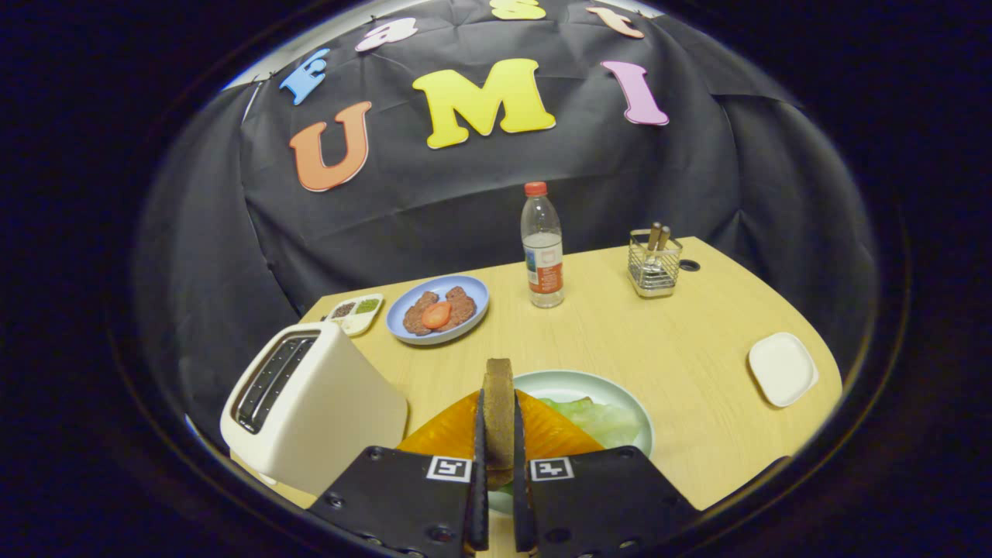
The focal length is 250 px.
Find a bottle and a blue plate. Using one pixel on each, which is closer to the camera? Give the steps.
Bottle: at (539, 219), depth ≈ 36.0 cm
Blue plate: at (439, 285), depth ≈ 55.5 cm
Comparison: 36.0 < 55.5
Answer: bottle
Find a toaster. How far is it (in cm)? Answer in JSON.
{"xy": [315, 408], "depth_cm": 12.5}
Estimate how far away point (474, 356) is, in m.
0.359
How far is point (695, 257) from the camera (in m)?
0.474
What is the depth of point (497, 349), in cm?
36.3
